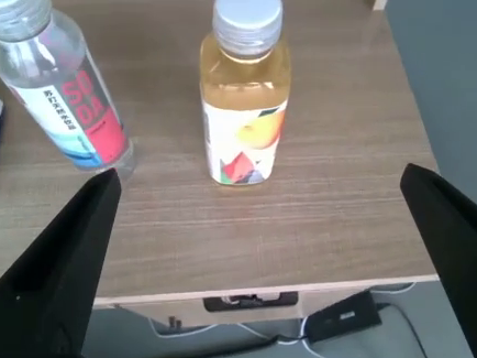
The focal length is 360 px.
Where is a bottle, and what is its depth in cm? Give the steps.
Pixel: (40, 58)
Opposite edges: (19, 100), (94, 66)
Size in pixels = sqrt((94 - 19)**2 + (100 - 66)**2) = 82 px
True size ~ 5.4 cm
Distance = focal length * true size / size in pixels = 360 * 5.4 / 82 = 23.7 cm
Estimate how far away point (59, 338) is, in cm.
7.7
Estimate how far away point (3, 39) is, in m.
0.203
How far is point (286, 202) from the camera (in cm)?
35.4
